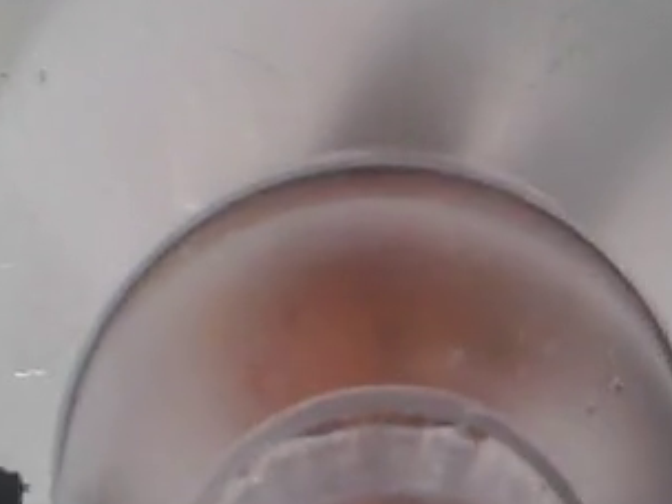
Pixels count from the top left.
Can you measure the spot at (76, 82) to the spot at (573, 191)?
[A] 0.14 m [B] 0.08 m
Answer:
A
Which is closer: the spot at (76, 82), the spot at (149, 332)?
[A] the spot at (76, 82) [B] the spot at (149, 332)
Answer:
B
The spot at (573, 191): more than 0.7 m from the lens or not?
[A] No [B] Yes
Answer:
A
When you look at this picture and think about how far things are from the camera, which would you say is nearer, the spot at (321, 224) or the spot at (357, 25)?
[A] the spot at (357, 25) [B] the spot at (321, 224)
Answer:
B
depth from camera for the spot at (436, 51)
[A] 0.29 m [B] 0.17 m
Answer:
A
what depth is the spot at (105, 242) at
[A] 0.30 m [B] 0.07 m [C] 0.14 m [D] 0.03 m
Answer:
A
